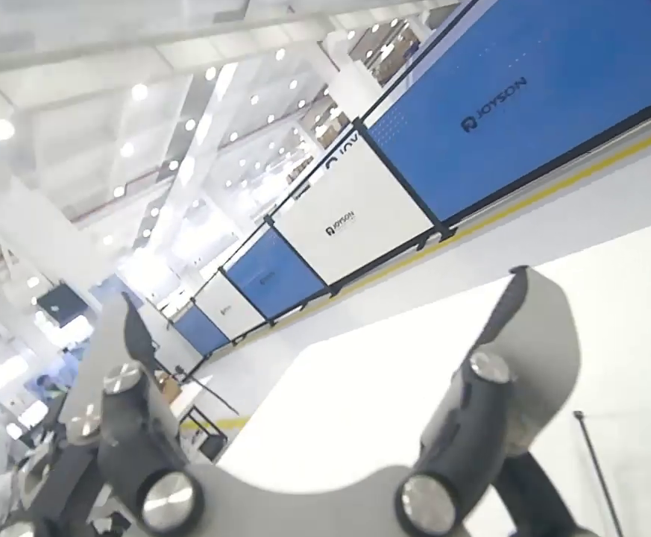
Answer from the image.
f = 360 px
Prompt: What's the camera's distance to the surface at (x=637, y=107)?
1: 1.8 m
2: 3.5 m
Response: 1

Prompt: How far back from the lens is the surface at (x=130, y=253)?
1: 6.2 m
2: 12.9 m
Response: 1

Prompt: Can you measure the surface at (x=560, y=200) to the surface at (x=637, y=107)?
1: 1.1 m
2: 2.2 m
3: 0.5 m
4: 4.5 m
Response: 3

